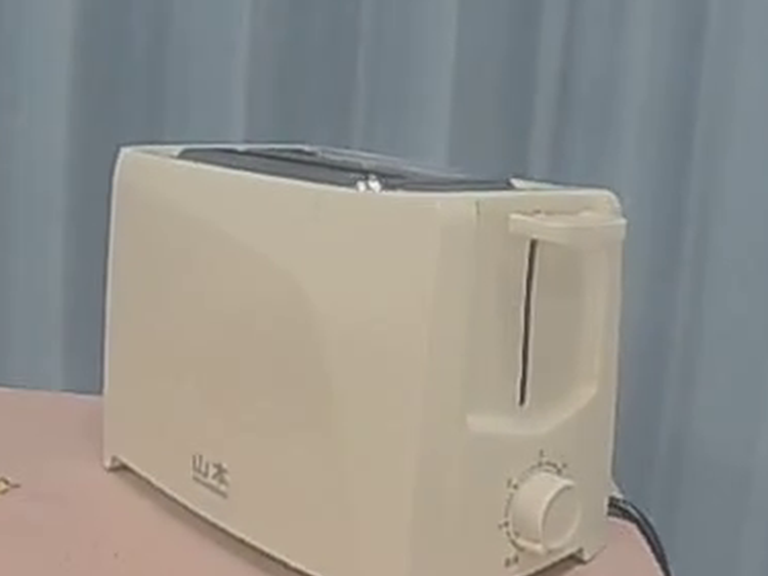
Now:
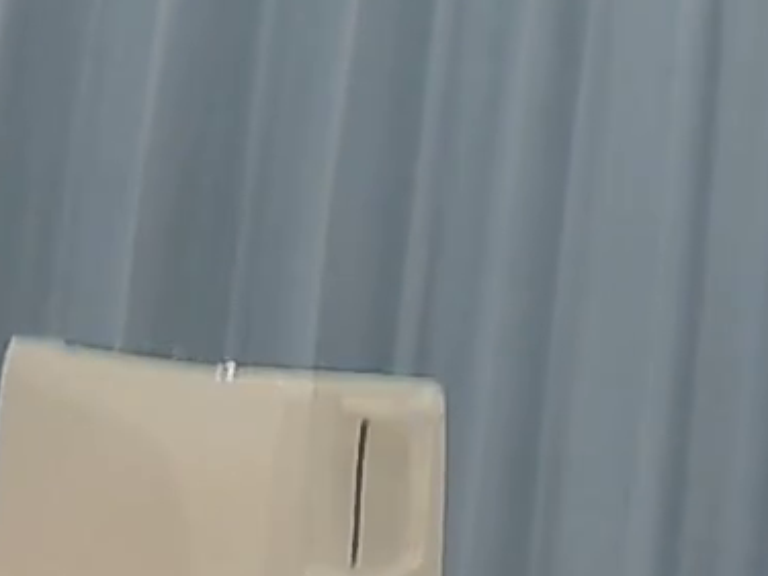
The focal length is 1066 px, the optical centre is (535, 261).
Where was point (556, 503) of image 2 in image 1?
[703, 278]
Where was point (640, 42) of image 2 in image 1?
out of view
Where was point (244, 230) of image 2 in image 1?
out of view
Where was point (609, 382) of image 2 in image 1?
[761, 151]
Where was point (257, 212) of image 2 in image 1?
out of view
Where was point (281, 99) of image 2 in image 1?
out of view
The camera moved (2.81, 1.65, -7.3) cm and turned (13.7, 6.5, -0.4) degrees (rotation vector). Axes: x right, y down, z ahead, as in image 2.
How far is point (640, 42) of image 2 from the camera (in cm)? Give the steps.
In image 1: out of view, so can't triangulate
Depth ≈ 124.5 cm
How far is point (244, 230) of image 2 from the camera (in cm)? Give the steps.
In image 1: out of view, so can't triangulate
Depth ≈ 112.7 cm
